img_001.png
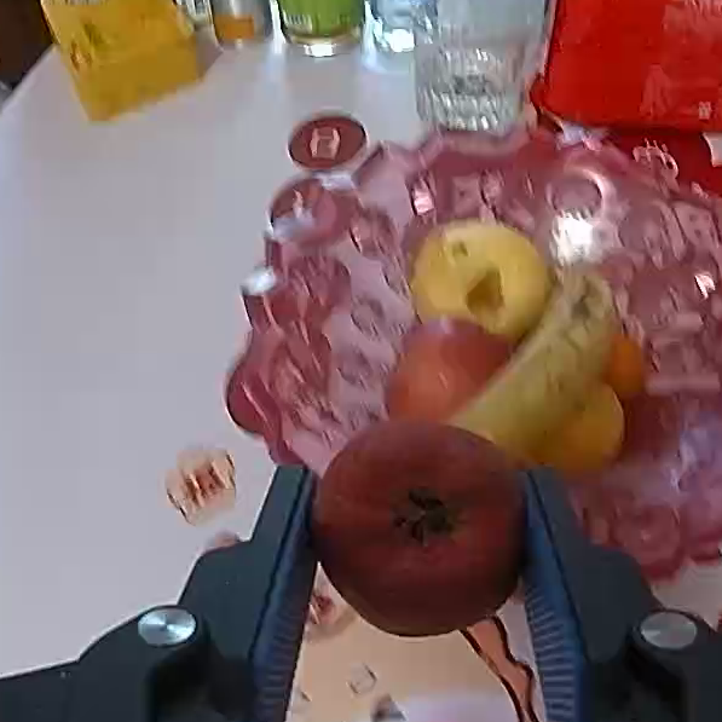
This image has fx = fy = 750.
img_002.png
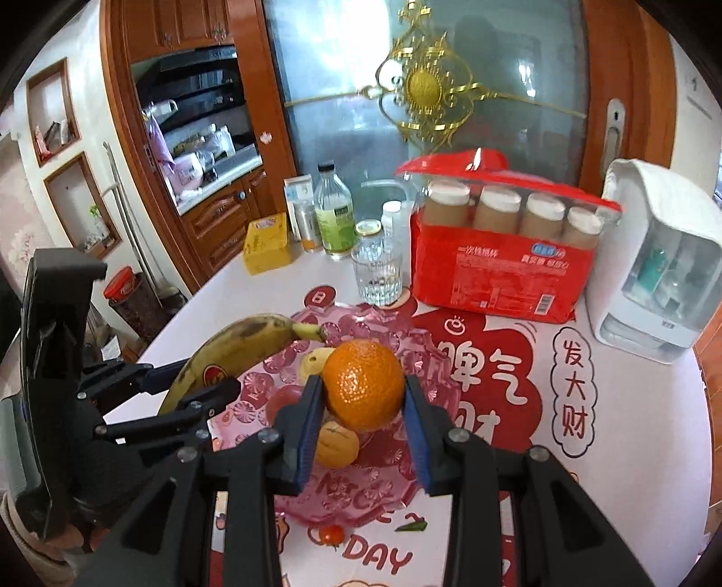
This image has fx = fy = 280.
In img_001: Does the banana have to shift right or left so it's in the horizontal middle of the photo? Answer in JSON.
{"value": "left"}

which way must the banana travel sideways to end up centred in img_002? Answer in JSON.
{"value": "right"}

